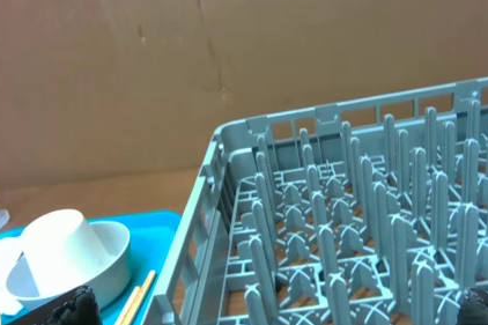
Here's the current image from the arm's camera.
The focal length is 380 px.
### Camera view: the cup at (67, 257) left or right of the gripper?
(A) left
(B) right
A

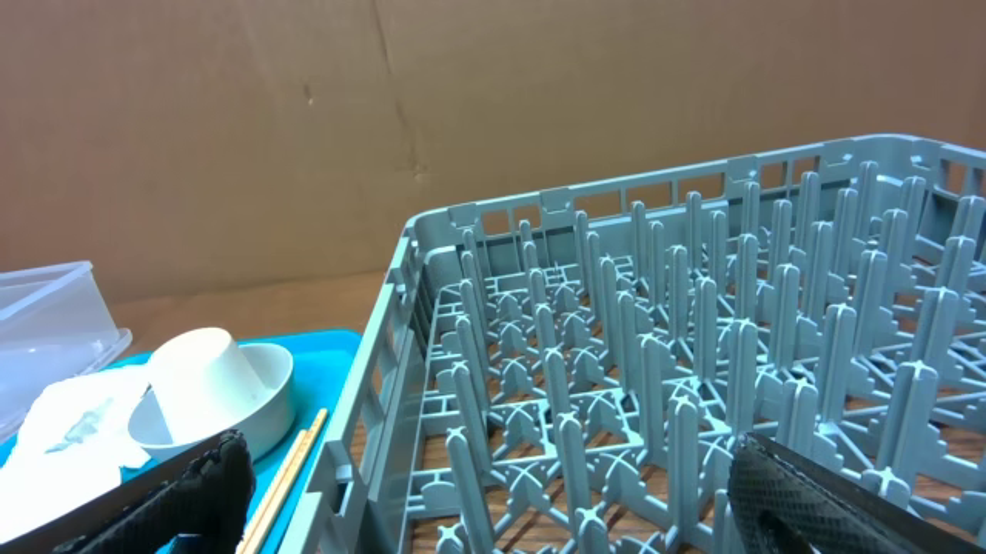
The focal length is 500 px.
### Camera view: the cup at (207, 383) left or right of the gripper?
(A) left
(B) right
A

